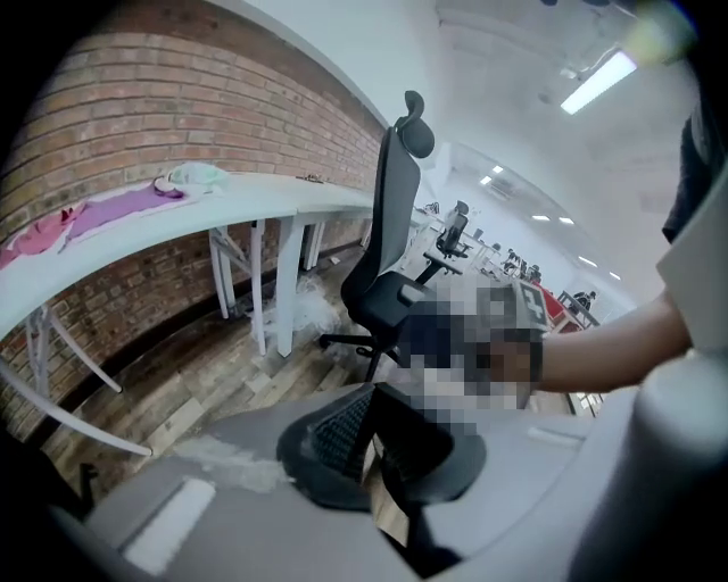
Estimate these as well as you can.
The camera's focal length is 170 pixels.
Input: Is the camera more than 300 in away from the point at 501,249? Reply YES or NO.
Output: NO
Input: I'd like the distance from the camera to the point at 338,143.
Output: Around 978 mm
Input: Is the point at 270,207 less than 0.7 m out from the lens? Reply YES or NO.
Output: YES
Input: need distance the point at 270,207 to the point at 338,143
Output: Around 1131 mm
